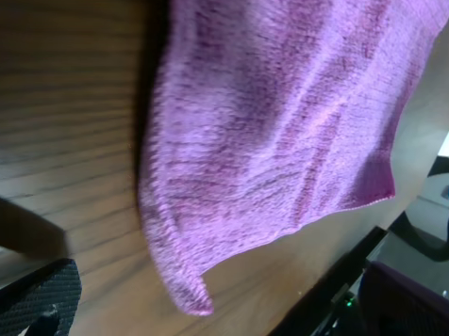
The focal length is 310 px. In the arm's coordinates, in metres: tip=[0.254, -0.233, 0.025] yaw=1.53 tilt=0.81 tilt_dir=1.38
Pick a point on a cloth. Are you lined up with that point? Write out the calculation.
Cloth: at (291, 72)
Spot straight below the gripper: (167, 237)
Error right in the picture ≈ 0.075 m
Error up in the picture ≈ 0.043 m
Picture right, in the arm's axes = (cos(yaw), sin(yaw)) = (cos(1.53), sin(1.53)) = (0.041, 0.999)
Picture up, in the arm's axes = (-sin(yaw), cos(yaw)) = (-0.999, 0.041)
Move = error right × picture right + error up × picture up = 0.075 × (0.041, 0.999) + 0.043 × (-0.999, 0.041) = (-0.040, 0.077) m
New position = tip + move = (0.254, -0.233) + (-0.040, 0.077) = (0.214, -0.156) m
Length of the move = √((-0.040)² + 0.077²) = 0.087 m
Lined up (within 0.02 m)? 0.087 ≥ 0.02, so no
